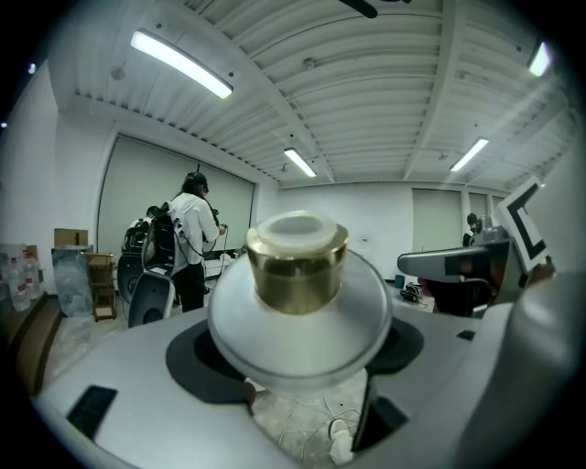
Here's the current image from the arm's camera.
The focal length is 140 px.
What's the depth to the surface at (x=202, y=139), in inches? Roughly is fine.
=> 81 inches
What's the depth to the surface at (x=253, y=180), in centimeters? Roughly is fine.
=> 356 centimeters
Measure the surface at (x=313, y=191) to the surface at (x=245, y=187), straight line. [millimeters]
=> 1971 millimeters
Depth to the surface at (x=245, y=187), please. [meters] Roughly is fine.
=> 3.57 meters
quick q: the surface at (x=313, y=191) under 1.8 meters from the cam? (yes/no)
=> no
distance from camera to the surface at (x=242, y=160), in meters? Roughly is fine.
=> 3.02 meters
